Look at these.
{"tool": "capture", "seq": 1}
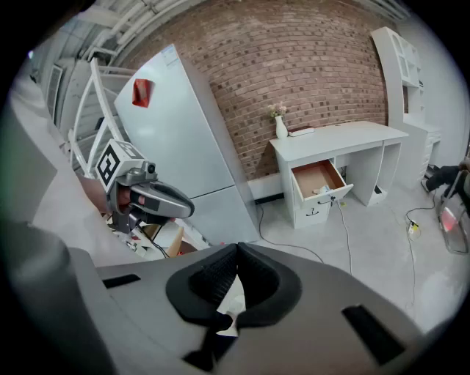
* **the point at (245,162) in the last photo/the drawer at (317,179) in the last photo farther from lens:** point at (245,162) in the last photo
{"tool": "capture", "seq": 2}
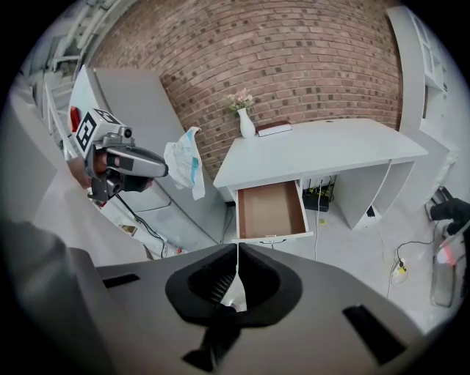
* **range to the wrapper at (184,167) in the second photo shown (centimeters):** 15
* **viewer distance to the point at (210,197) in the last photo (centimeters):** 109
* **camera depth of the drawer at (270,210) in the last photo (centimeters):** 59
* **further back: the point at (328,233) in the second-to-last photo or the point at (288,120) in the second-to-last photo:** point at (288,120) in the second-to-last photo
